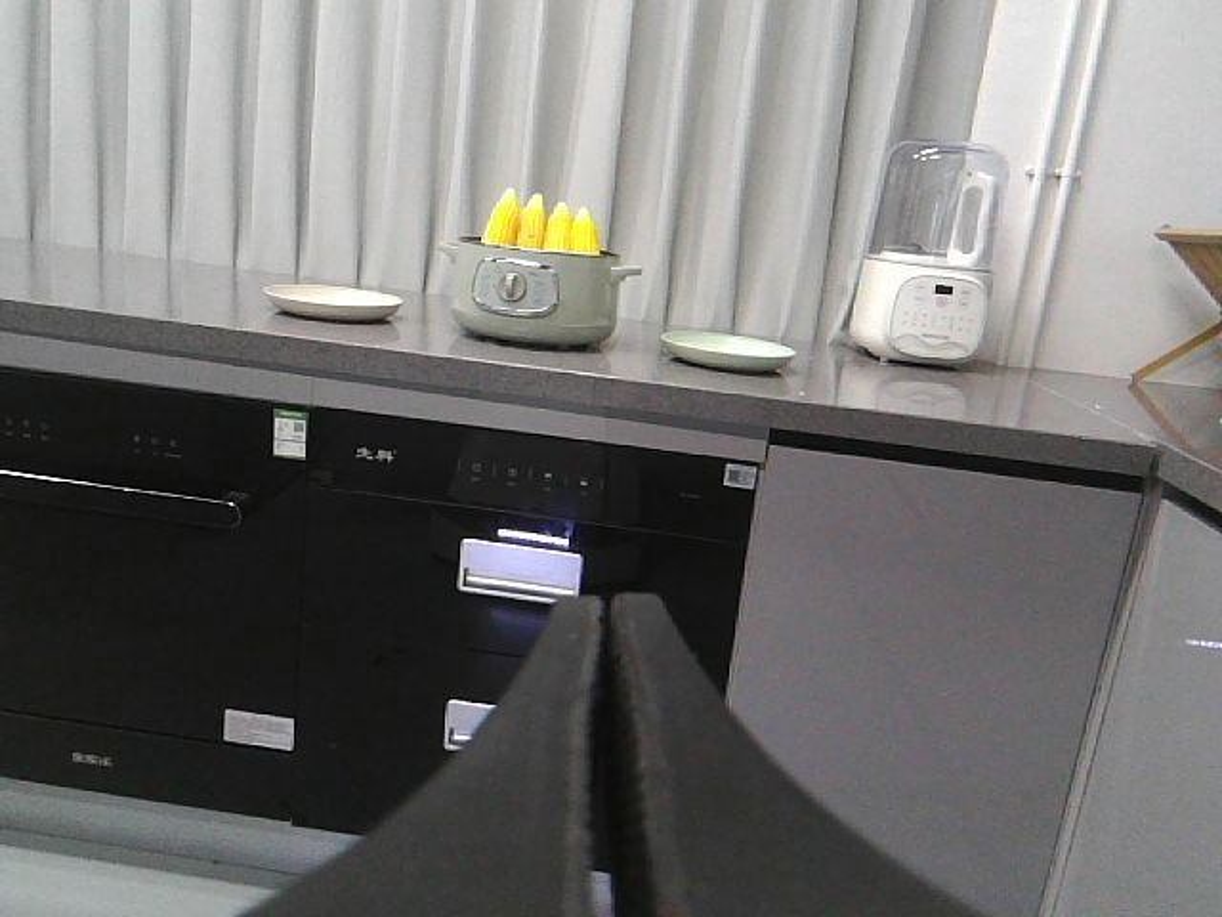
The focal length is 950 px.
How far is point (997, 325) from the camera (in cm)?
174.8
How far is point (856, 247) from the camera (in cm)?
174.5
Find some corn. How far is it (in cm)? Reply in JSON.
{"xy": [558, 220], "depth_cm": 145.9}
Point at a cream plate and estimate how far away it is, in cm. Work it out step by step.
Position in the image: (363, 304)
Edges: (267, 295), (396, 310)
Span in pixels = √((396 − 267)² + (310 − 295)²) = 130 px
Actual span ≈ 17.7 cm
Depth = focal length × actual span ÷ span in pixels = 950 × 17.7 ÷ 130 = 129.3 cm
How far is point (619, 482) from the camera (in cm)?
123.1
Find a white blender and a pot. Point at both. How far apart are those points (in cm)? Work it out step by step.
White blender: at (927, 277), depth ≈ 153.8 cm
Pot: at (516, 295), depth ≈ 127.2 cm
Gap in the image plane ≈ 63.5 cm
Depth gap = 153.8 − 127.2 = 26.6 cm
Straight-line distance = √(gap in the image plane² + depth gap²) = √(63.5² + 26.6²) = 68.8 cm
